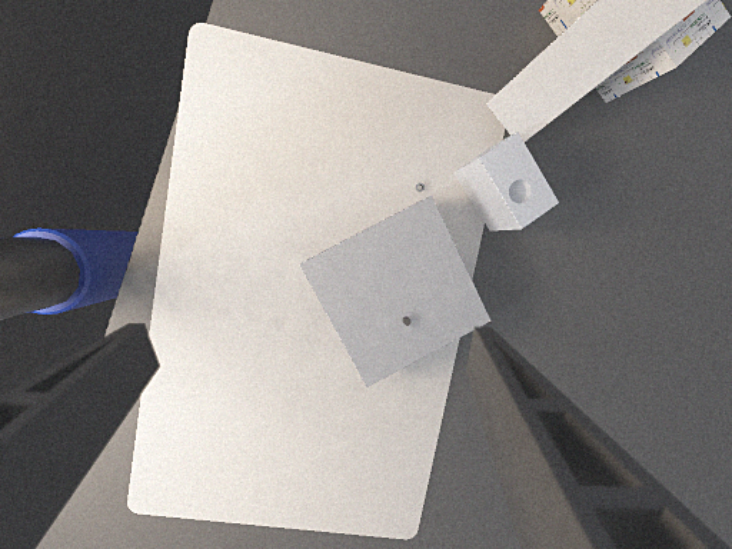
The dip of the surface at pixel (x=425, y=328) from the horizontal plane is 0°.
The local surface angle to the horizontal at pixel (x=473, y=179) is 90°.
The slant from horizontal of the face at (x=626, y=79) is 90°.
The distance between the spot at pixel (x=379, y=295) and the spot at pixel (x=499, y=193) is 154 mm.
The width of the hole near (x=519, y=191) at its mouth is 23 mm.
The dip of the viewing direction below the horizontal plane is 82°.
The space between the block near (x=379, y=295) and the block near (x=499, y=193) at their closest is 52 mm.
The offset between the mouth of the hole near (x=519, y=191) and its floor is 8 mm.
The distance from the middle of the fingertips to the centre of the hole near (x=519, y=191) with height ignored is 202 mm.
